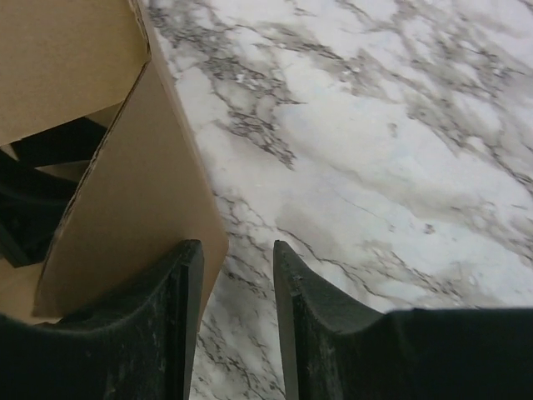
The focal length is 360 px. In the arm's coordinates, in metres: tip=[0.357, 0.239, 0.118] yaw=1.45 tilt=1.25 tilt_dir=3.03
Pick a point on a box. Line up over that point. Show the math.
Box: pixel (42, 62)
Spot straight below the gripper: (249, 285)
Gap right in the picture ≈ -0.057 m
Gap up in the picture ≈ 0.046 m
Picture right, in the arm's axes = (cos(yaw), sin(yaw)) = (cos(1.45), sin(1.45)) = (0.121, 0.993)
Picture up, in the arm's axes = (-sin(yaw), cos(yaw)) = (-0.993, 0.121)
Move = gap right * picture right + gap up * picture up = -0.057 * (0.121, 0.993) + 0.046 * (-0.993, 0.121) = (-0.053, -0.051) m
Goal = tip + move = (0.357, 0.239) + (-0.053, -0.051) = (0.304, 0.188) m
Distance to move = sqrt((-0.053)^2 + (-0.051)^2) = 0.074 m
Lined up before the move (within 0.02 m)? 0.074 >= 0.02, so no
